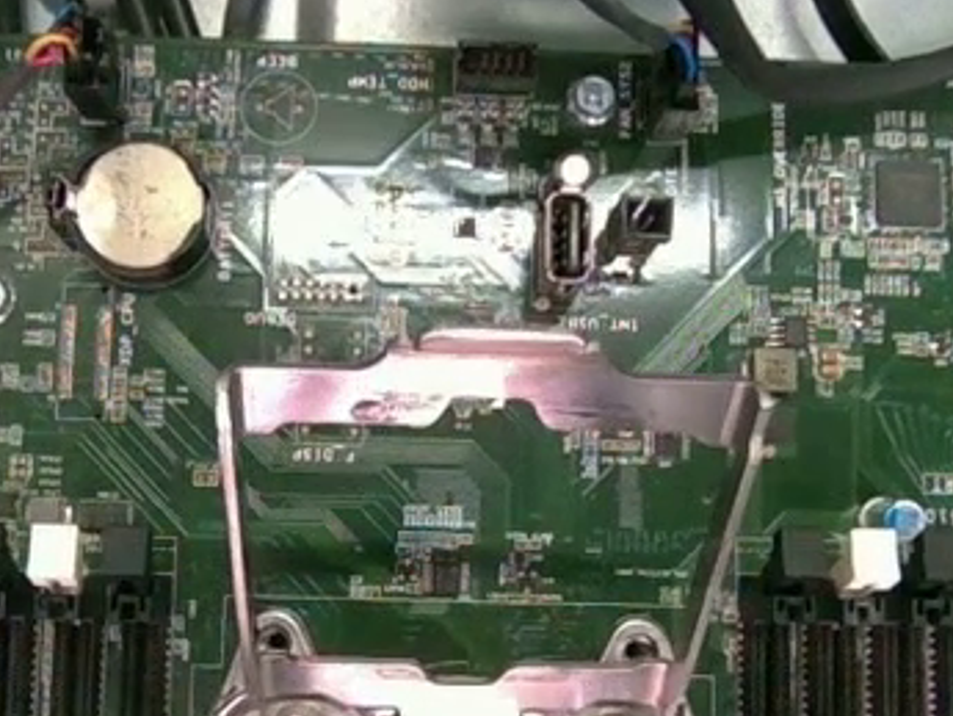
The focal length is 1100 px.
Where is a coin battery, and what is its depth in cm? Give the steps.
Location: (136, 214)
Opposite edges: (95, 153), (178, 277)
Apparent span = √((178 − 95)² + (277 − 153)²) = 149 px
Actual span ≈ 2.3 cm
Distance = focal length × actual span ÷ apparent span = 1100 × 2.3 ÷ 149 = 17.0 cm
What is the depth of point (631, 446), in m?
0.172
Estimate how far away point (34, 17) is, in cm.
19.4
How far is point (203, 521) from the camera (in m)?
0.169
